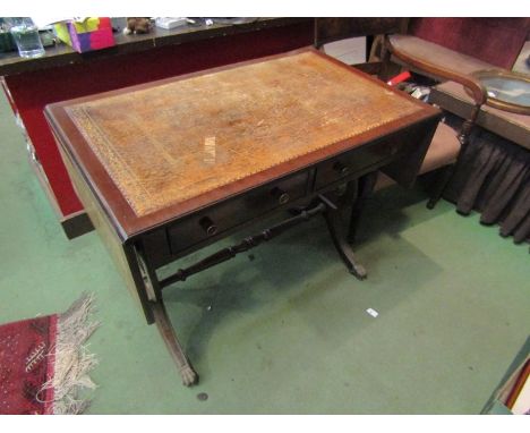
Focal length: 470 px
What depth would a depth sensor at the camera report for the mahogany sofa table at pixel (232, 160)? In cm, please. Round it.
108
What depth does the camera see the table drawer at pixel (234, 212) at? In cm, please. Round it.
110
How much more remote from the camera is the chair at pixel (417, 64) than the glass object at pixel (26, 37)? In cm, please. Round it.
30
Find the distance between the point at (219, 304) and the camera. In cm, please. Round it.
162
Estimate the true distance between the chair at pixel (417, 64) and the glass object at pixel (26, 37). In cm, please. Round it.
128
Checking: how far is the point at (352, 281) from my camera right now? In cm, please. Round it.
171
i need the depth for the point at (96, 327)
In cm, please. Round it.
152
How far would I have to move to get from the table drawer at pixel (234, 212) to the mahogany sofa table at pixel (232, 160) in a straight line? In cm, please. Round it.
12
